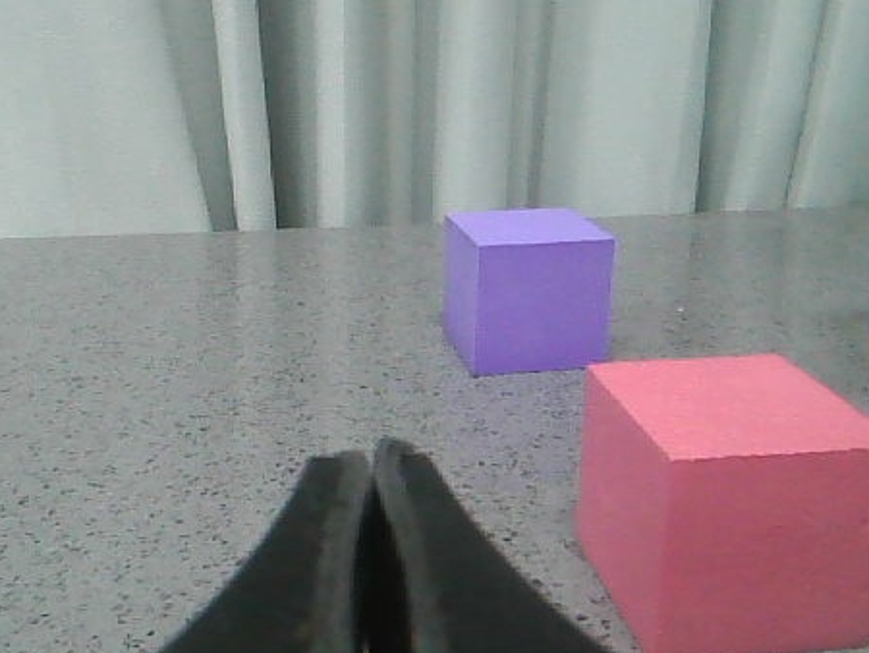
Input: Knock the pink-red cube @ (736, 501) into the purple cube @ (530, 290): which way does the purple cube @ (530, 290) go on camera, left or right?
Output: left
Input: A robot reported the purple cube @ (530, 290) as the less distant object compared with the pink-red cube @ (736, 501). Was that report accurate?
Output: no
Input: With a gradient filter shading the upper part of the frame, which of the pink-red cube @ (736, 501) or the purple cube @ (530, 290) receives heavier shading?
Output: the purple cube
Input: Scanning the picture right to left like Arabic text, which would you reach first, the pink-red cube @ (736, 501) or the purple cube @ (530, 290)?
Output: the pink-red cube
